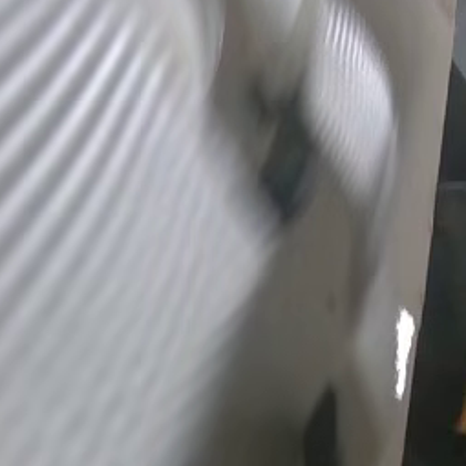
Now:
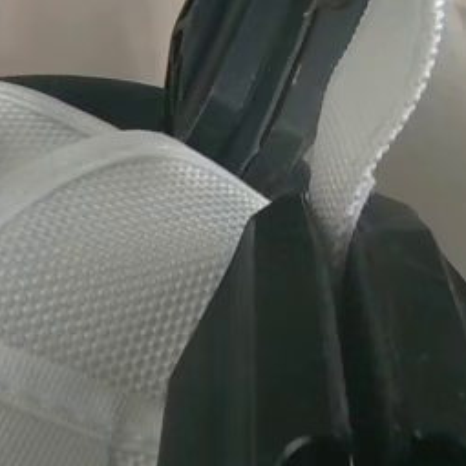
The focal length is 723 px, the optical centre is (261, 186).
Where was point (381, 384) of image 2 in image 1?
on the gripper
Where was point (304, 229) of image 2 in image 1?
on the gripper
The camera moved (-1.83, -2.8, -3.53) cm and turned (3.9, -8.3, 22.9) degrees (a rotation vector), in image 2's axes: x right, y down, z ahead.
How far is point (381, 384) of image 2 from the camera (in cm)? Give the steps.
In image 1: it moves with the camera, so can't triangulate
Depth ≈ 6.1 cm
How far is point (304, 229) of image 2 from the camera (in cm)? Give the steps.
In image 1: it moves with the camera, so can't triangulate
Depth ≈ 7.8 cm
